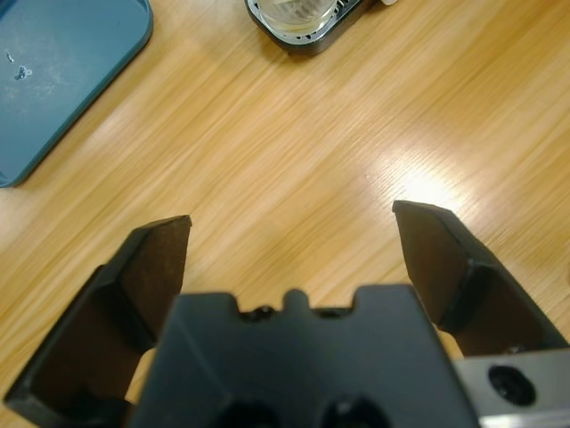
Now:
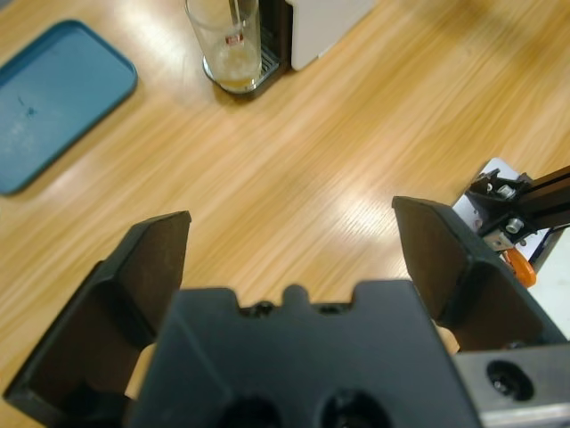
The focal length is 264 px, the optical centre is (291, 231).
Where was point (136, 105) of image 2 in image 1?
[154, 61]
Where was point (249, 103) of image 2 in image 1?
[311, 61]
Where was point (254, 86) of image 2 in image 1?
[319, 35]
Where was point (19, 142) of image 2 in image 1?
[14, 113]
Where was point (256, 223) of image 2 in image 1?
[312, 239]
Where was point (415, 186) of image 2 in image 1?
[538, 201]
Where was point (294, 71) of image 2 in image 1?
[382, 6]
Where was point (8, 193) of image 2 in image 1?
[12, 183]
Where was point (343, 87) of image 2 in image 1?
[454, 37]
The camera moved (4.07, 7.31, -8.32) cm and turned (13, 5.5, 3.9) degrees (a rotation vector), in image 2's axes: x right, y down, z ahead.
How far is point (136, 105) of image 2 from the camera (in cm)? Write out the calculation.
In image 1: (154, 61)
Lens distortion: small
With the camera's turn undone = (154, 61) rotated by (-13, -5.5, -3.9) degrees = (128, 139)
Parallax in y = 139 − 105 = 34 px
Pixels from centre = 139 − 231 = -92 px
Depth = (focal length × move down − pixels from centre × move ahead) ÷ parallax = (264 × 7.31 − (-92) × (-8.32)) ÷ 34 = (1929.84 − 765.44) ÷ 34 = 1164.4 ÷ 34 = 34.2 cm
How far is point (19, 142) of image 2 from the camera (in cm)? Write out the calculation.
In image 1: (14, 113)
Lens distortion: too large to triangulate
Estimated depth ≈ 33.0 cm
